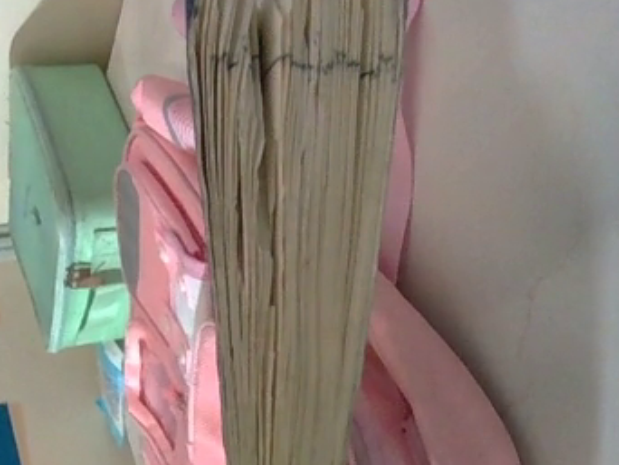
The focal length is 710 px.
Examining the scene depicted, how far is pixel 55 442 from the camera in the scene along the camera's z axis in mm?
894

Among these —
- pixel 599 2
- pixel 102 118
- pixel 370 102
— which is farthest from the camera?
pixel 102 118

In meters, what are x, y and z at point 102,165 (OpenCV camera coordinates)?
(-0.193, -0.062, 0.660)

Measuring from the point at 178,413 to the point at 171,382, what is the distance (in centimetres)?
2.6

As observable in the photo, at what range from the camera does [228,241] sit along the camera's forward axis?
0.068 meters

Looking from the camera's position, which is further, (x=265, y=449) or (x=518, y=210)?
(x=518, y=210)

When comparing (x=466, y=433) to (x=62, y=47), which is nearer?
(x=466, y=433)

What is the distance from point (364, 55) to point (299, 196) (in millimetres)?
14

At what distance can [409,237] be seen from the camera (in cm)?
35.1

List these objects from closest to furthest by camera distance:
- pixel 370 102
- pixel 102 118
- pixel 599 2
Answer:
pixel 370 102
pixel 599 2
pixel 102 118

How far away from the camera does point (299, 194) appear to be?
0.221 feet

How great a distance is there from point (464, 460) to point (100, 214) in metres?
0.452

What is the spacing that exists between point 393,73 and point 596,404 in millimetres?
237

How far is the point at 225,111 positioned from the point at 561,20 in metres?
0.229

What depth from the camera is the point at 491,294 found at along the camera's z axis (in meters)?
0.308

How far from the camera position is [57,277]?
0.672m

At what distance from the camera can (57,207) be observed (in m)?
0.637

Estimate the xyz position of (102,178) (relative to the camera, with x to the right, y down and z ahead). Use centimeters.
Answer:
(-19.1, -5.0, 65.2)

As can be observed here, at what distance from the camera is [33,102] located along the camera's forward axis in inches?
27.00

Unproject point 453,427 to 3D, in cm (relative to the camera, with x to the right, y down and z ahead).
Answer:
(5.9, 8.1, 29.2)

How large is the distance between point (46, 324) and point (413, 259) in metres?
0.533

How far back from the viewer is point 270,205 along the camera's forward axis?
68 millimetres
